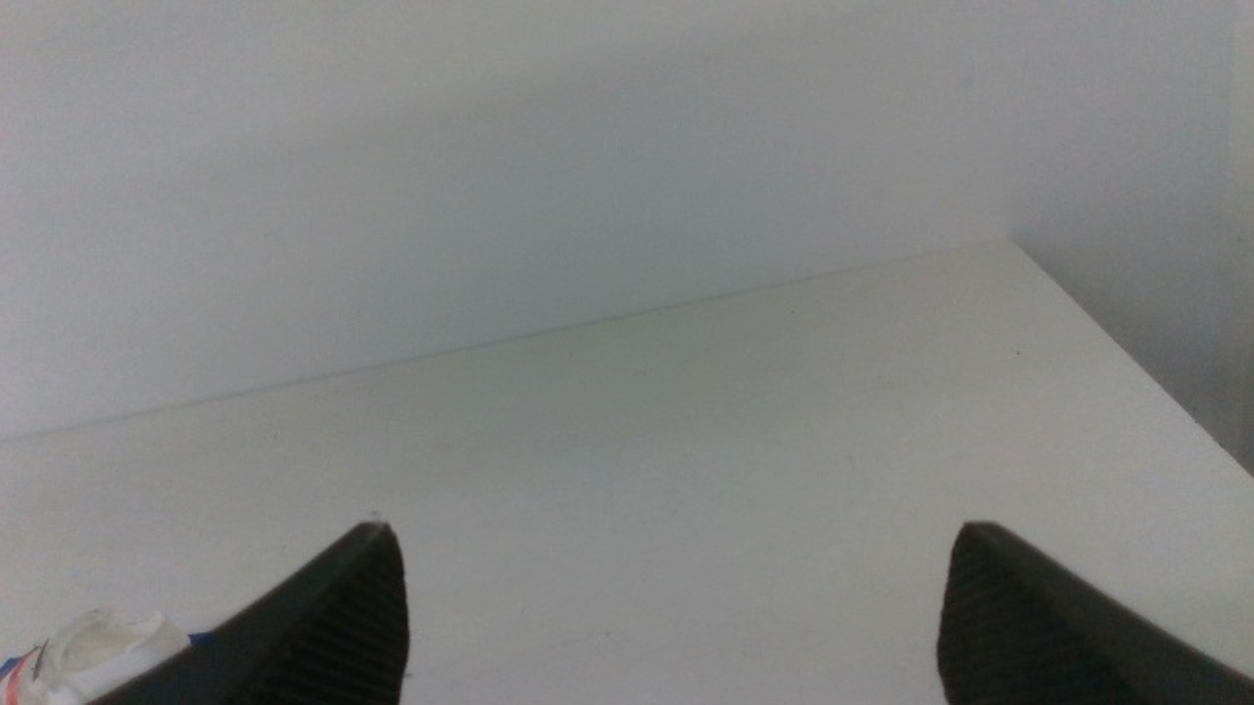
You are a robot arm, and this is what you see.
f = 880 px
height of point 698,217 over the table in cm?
6.4 centimetres

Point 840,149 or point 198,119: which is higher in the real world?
Point 198,119

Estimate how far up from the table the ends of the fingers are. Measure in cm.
17.8 centimetres

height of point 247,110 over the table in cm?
20.4 centimetres

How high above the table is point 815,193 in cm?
6.3 centimetres

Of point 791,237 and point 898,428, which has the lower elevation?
Point 898,428

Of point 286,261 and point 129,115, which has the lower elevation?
Point 286,261

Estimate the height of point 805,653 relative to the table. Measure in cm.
0.0 centimetres

